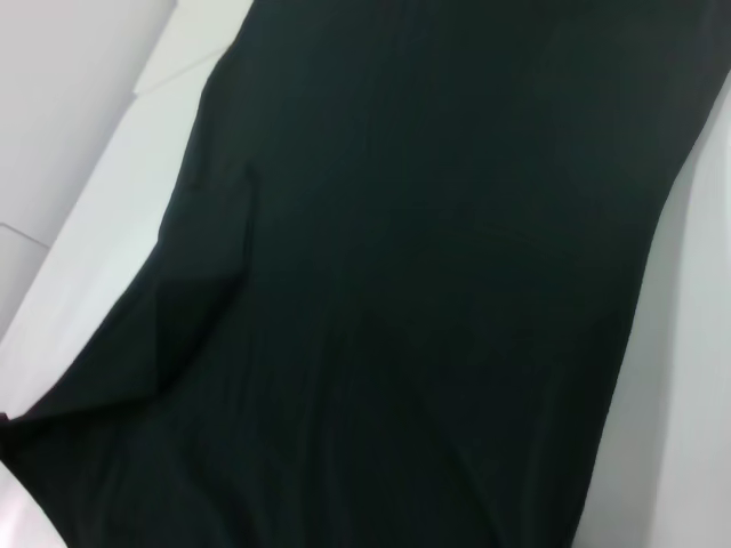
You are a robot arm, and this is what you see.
Please report the distance between the lens and the black shirt at (x=434, y=263). [cm] Answer in JSON.
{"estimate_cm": 34.2}
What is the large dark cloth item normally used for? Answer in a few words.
Wearing as clothing
depth of pixel (x=511, y=69)
[cm] Answer in JSON.
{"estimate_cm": 37.2}
From this vantage point, how far off is the white tabletop at (x=114, y=183) in cm? Answer in JSON.
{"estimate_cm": 79.9}
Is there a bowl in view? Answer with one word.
No
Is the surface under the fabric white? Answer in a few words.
Yes, it is white
